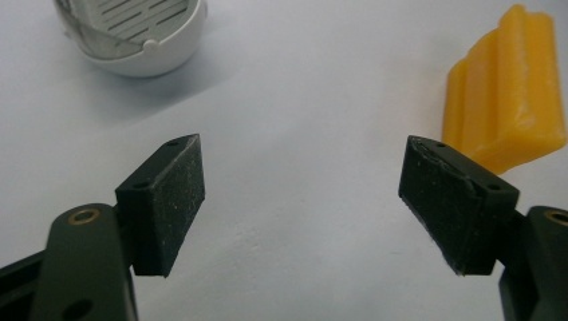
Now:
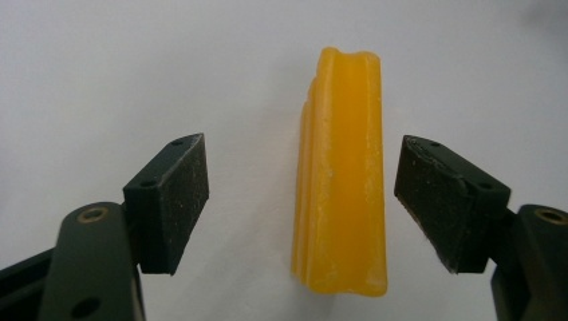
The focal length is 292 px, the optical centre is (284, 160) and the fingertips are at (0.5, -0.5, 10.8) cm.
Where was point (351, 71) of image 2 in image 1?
[535, 24]
